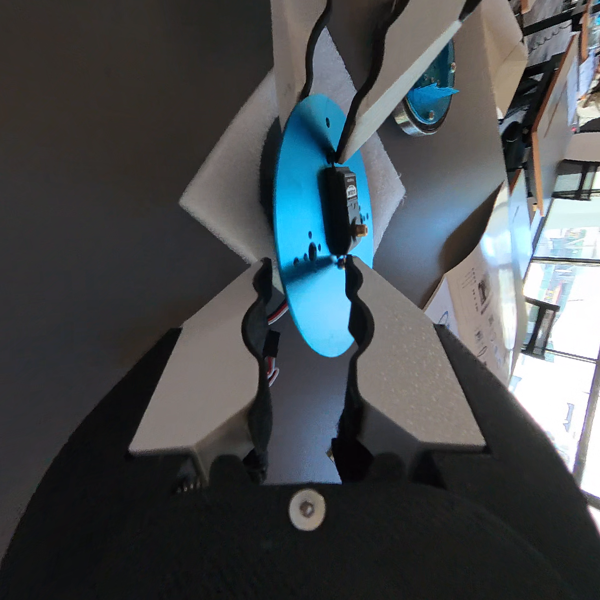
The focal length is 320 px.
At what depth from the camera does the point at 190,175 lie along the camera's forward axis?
0.136 m

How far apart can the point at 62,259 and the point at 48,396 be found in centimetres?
4.8

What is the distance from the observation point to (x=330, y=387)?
223 mm

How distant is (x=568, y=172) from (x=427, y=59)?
3486 millimetres

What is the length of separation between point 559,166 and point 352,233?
344.6cm

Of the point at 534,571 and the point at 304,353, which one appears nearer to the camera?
the point at 534,571

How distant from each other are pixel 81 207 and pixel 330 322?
4.13 inches

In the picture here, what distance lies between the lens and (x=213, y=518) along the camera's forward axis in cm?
5.1

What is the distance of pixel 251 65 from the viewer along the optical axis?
0.145m

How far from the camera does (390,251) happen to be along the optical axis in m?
0.247

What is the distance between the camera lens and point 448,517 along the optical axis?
0.162 ft

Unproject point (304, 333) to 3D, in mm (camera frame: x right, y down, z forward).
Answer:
(2, 13, 127)

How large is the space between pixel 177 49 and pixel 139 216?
68 mm

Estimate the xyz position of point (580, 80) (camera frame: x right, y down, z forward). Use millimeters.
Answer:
(2519, -1973, 2655)

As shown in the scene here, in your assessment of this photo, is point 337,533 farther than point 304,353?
No

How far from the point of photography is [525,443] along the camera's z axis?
6.2 cm

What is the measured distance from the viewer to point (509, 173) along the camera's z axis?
7.508 ft

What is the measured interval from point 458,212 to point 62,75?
1.080ft

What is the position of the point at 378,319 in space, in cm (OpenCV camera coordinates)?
(2.4, 0.6, 9.6)

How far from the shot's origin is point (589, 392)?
2.853 meters
